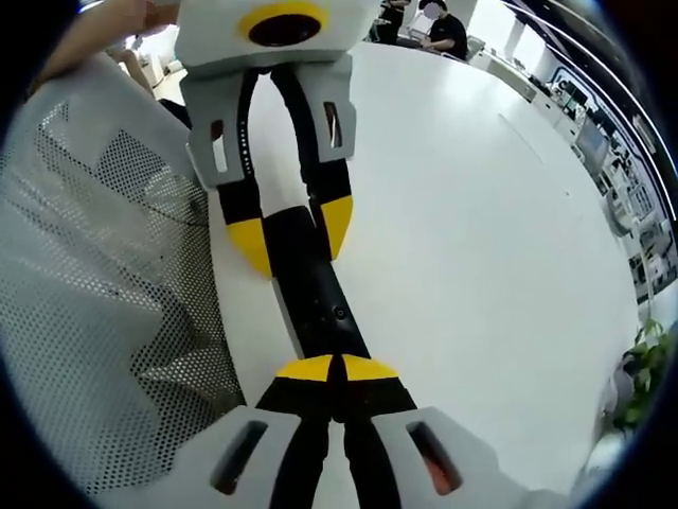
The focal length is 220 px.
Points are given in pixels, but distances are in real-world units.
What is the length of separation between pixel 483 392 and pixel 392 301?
11.4cm

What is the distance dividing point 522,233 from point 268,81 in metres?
0.441

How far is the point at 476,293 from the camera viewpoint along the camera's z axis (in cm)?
15.9

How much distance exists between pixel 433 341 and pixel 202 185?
0.175 meters

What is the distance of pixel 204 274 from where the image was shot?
0.155 meters

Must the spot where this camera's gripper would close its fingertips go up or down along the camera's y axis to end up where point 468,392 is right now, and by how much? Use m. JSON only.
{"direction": "down", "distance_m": 0.051}

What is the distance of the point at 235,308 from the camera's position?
0.142 metres

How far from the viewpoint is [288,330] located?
139 mm

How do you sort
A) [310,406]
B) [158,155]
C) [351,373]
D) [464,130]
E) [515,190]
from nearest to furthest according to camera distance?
[310,406], [351,373], [158,155], [515,190], [464,130]

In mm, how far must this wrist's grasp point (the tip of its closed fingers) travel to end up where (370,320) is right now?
24

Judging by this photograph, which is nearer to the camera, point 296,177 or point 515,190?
point 296,177

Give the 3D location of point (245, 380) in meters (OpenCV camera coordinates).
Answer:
(-0.061, 0.084, 0.123)

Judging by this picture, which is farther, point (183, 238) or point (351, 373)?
point (183, 238)

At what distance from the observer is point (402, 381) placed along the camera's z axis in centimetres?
13.0

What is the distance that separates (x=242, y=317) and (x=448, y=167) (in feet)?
0.827

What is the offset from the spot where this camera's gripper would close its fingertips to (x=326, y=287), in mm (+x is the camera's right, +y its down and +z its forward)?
(-17, -35, 9)

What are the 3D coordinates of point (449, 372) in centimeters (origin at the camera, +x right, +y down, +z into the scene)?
(8.3, 8.7, 13.2)

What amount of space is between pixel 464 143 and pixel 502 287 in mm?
203

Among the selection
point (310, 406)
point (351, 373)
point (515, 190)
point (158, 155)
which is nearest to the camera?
point (310, 406)

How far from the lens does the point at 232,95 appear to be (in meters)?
0.073

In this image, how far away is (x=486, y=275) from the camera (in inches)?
6.54

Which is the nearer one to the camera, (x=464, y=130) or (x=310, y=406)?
(x=310, y=406)

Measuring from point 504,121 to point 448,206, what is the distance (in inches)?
15.17

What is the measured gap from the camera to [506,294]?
16.0 cm

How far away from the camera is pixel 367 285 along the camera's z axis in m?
0.156

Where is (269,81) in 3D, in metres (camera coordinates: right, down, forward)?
(-0.115, -0.299, 0.287)

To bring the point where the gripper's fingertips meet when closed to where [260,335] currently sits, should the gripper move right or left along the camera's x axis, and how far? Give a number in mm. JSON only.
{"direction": "left", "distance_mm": 62}
